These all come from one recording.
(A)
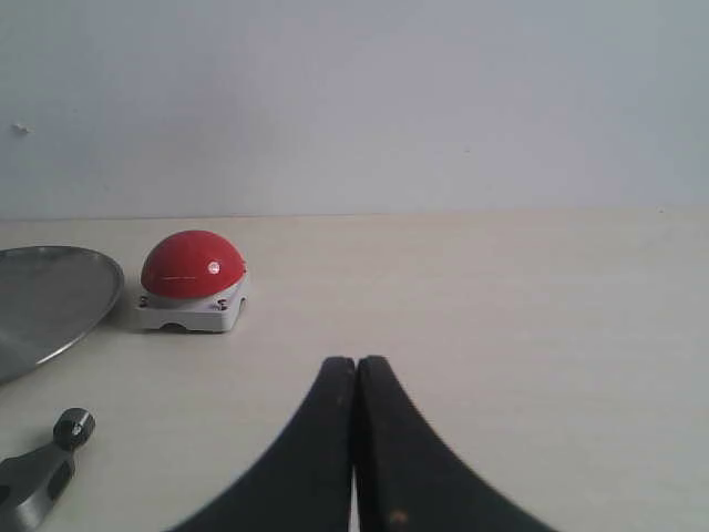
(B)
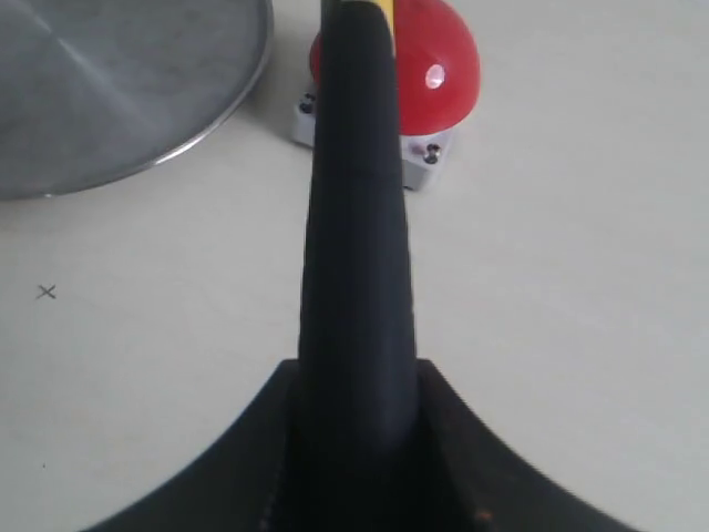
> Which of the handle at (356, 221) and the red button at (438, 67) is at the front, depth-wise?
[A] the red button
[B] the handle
B
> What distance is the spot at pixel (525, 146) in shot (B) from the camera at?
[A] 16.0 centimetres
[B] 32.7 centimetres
B
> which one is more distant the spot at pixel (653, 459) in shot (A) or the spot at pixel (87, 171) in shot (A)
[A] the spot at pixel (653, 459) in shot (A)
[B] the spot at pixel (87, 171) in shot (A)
B
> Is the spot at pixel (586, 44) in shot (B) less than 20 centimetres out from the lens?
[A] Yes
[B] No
B
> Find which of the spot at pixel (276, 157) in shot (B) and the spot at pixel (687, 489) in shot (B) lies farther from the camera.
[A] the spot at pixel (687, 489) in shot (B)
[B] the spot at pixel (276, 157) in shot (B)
B
